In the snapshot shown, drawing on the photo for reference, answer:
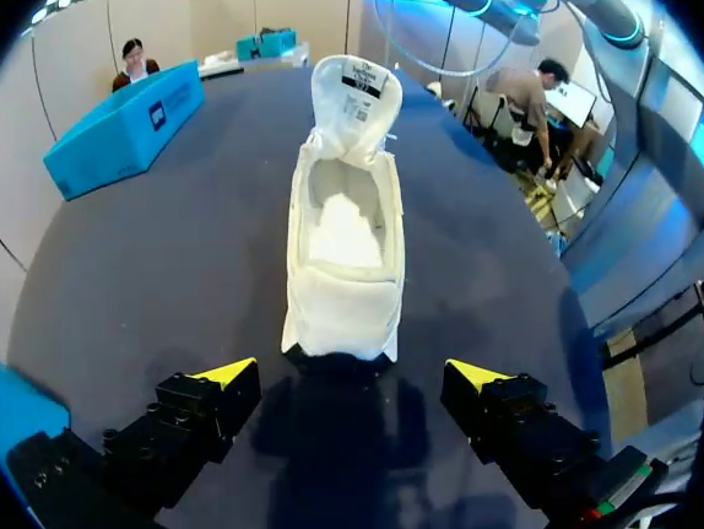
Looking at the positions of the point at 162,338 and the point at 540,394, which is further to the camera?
the point at 162,338

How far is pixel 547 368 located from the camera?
0.195m

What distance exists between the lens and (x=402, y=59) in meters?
1.506

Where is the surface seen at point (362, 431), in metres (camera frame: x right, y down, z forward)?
(0.008, 0.127, 0.168)

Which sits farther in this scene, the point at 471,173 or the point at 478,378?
the point at 471,173

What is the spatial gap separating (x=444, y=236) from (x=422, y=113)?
0.379 meters

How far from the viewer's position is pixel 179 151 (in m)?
0.374

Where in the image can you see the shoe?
(346, 248)

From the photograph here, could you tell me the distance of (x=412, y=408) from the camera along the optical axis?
7.09 inches

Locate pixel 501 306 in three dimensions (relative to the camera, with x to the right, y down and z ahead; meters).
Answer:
(0.154, 0.043, 0.235)

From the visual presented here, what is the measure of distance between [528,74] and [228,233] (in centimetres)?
214.0

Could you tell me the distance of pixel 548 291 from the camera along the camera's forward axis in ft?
0.815

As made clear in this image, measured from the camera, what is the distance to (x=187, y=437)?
4.6cm

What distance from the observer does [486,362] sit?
0.202 m

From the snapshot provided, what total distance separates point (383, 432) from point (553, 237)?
109.9 centimetres

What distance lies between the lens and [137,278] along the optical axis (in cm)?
22.5

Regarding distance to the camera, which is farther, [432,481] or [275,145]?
[275,145]

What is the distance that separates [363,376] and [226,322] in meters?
0.129
